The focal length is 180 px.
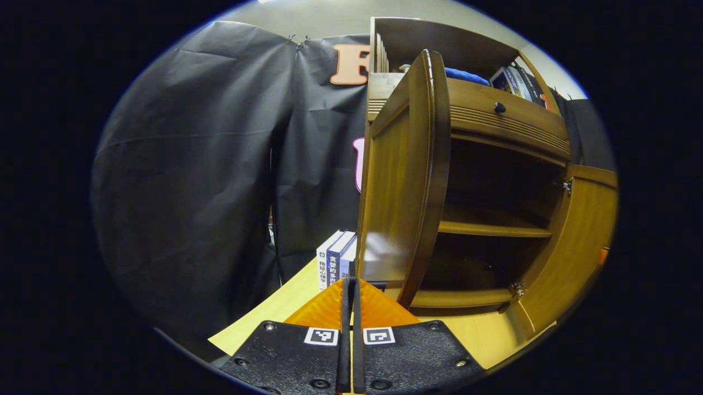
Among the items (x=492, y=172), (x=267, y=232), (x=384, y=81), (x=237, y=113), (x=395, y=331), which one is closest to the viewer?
(x=395, y=331)

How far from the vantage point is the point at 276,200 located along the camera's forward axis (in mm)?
647

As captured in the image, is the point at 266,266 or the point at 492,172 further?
the point at 266,266

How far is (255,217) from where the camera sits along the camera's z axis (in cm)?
55.5

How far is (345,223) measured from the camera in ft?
2.424

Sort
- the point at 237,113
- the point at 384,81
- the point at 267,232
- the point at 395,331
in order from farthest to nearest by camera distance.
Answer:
the point at 267,232, the point at 237,113, the point at 384,81, the point at 395,331

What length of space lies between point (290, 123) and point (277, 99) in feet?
0.432

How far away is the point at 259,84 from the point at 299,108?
0.215m

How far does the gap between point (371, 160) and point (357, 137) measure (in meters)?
0.412

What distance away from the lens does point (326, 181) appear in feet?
2.305

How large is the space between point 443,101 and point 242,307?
96.2 cm

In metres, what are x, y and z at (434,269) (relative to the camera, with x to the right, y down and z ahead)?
(0.299, 0.294, 0.541)

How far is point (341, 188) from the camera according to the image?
71.6cm

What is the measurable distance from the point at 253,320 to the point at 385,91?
2.296 feet

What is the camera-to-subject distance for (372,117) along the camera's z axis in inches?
12.15

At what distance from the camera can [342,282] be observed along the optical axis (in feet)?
0.413

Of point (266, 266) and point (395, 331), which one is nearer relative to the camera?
point (395, 331)

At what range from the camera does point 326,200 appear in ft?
2.388

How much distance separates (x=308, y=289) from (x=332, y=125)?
2.302 ft

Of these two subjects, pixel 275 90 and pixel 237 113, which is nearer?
pixel 237 113

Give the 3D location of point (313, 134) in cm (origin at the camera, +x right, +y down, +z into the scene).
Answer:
(-15.0, -28.6, 66.2)

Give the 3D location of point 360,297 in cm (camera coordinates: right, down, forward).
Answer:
(0.6, 7.7, 10.3)

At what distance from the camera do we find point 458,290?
0.410 m
